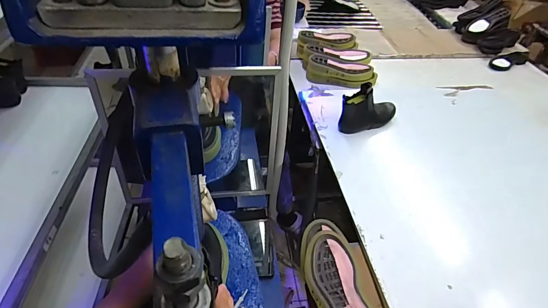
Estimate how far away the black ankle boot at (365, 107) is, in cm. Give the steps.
Opposite edges: (341, 108), (395, 108)
Physical size: about 17.5 cm
Size in the image = 395 - 341 = 54 px
Focal length: about 350 px
Distance from the camera = focal length * physical size / size in the image = 350 * 17.5 / 54 = 113.4 cm
